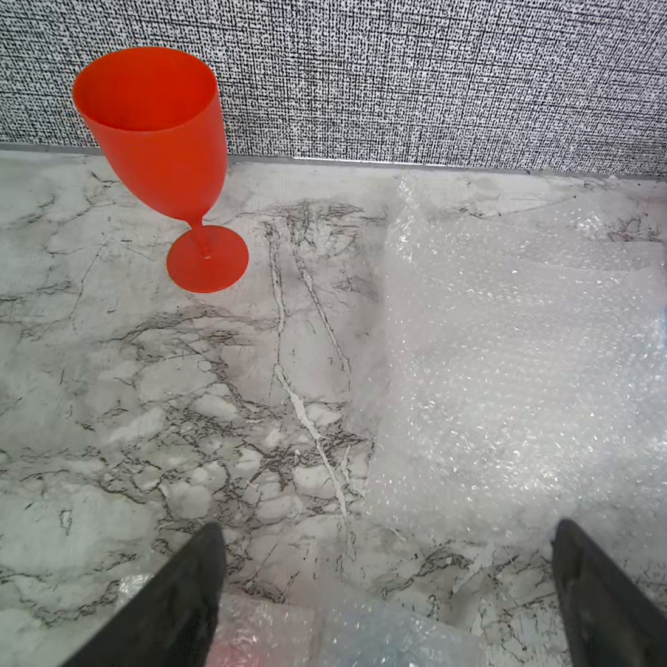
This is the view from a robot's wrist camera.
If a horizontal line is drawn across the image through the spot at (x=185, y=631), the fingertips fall above it.
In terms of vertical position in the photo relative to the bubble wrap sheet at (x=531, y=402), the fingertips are further down.
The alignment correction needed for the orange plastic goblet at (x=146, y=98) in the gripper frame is 163 mm to the left and 83 mm up.
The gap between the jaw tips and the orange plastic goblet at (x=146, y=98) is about 312 mm.
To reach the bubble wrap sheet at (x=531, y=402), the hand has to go right.
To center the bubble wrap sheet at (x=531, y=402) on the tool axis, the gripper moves 135 mm to the right and 147 mm down.
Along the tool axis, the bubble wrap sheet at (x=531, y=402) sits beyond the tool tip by 230 mm.
